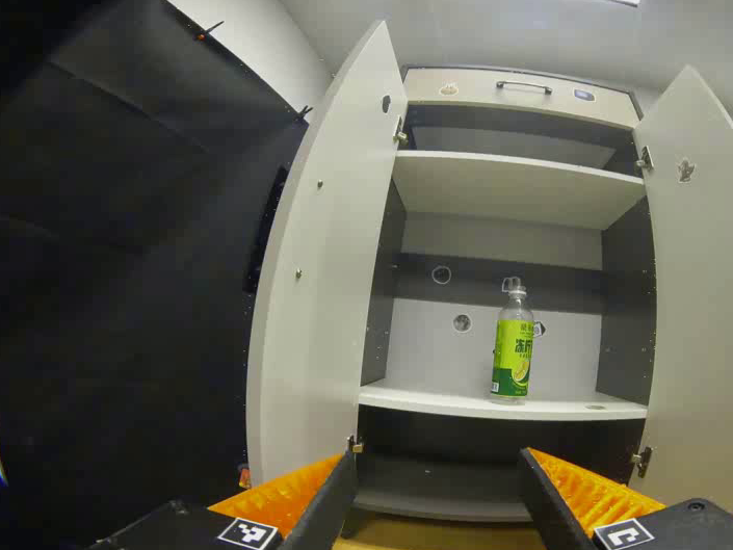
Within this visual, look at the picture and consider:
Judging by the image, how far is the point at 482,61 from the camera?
5.375 feet

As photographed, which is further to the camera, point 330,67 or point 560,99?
point 330,67

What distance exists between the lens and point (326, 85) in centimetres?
206.6

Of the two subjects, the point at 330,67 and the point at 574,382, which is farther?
the point at 330,67

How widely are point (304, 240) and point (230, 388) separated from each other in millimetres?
933

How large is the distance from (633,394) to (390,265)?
20.62 inches

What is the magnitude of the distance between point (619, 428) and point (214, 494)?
3.707 feet

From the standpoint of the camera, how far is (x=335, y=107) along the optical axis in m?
0.27

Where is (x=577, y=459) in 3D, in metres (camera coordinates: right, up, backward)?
(0.431, -0.449, -0.511)

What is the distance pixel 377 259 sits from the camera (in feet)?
1.76

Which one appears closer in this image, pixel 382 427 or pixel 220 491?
pixel 382 427

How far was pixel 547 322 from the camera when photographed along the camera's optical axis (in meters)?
0.63

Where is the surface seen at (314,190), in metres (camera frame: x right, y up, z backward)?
(-0.045, 0.077, -0.265)

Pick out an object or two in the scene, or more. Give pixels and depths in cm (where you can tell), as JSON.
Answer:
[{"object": "white cabinet", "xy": [504, 189], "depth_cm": 57.4}, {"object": "clear bottle", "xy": [513, 345]}]

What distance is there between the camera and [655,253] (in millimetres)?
378

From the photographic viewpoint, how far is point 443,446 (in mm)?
592

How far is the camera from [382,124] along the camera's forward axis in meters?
0.43

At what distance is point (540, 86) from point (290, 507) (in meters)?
0.76
